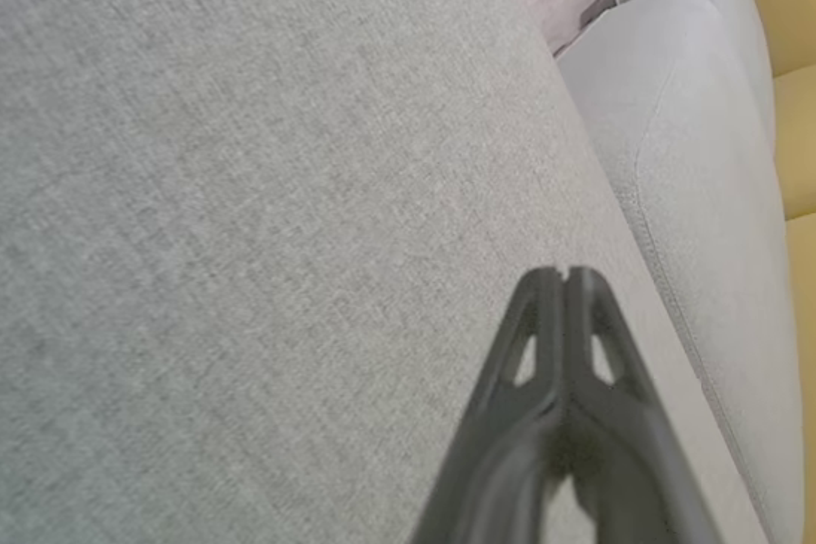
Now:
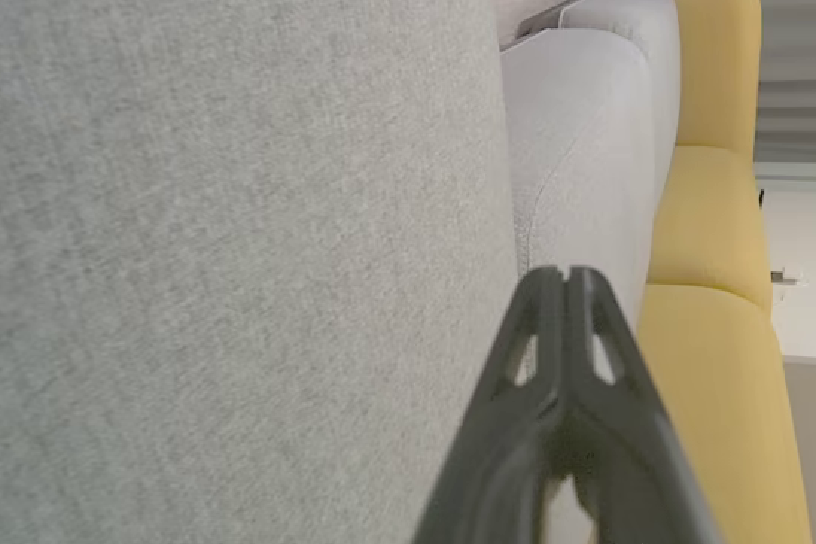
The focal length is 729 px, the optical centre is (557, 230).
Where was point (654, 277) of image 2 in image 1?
[793, 211]
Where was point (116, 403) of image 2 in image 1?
[268, 376]
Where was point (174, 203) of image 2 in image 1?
[266, 211]
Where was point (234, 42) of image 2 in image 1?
[274, 73]
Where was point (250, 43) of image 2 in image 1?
[289, 71]
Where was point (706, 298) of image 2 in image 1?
out of view
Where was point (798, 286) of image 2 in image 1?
out of view
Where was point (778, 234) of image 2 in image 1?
out of view
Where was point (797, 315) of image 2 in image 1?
out of view
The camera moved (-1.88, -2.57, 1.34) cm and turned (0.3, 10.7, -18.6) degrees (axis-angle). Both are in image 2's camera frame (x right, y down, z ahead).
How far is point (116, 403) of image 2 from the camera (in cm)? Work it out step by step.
Same point in image 1: (268, 376)
Lens distortion: small
With the camera's turn undone = (268, 376) rotated by (-0.3, -10.7, 18.6) degrees = (60, 262)
Shift in y = 262 - 403 = -141 px
Pixels from centre = 262 - 230 = 32 px
Depth = (focal length * move down - pixels from centre * move ahead) / shift = (729 * (-2.57) - 32 * 1.34) / (-141) = (-1873.53 - 42.88) / (-141) = -1916.41 / (-141) = 13.6 cm
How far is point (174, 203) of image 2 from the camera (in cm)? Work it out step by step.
Same point in image 1: (266, 211)
Lens distortion: small
With the camera's turn undone = (266, 211) rotated by (-0.3, -10.7, 18.6) degrees = (120, 89)
Shift in y = 89 - 203 = -114 px
Pixels from centre = 89 - 230 = -141 px
Depth = (focal length * move down - pixels from centre * move ahead) / shift = (729 * (-2.57) - (-141) * 1.34) / (-114) = (-1873.53 - (-188.94)) / (-114) = -1684.59 / (-114) = 14.8 cm
